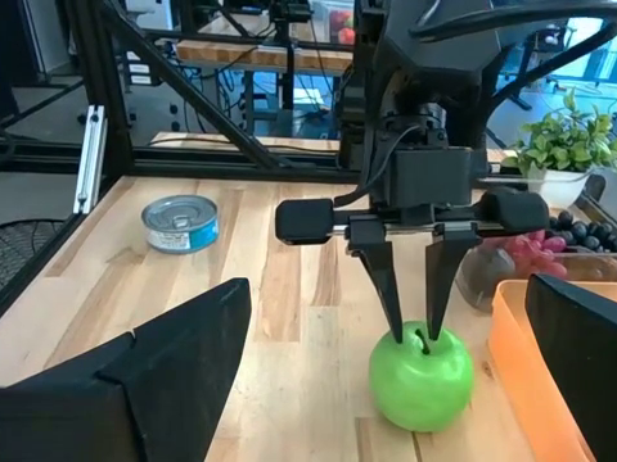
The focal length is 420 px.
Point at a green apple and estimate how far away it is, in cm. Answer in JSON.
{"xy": [422, 374], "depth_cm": 29.1}
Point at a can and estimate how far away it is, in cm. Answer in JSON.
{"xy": [179, 217], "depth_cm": 49.2}
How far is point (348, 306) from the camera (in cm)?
44.0
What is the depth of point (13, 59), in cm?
306.9
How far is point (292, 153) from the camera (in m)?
0.73
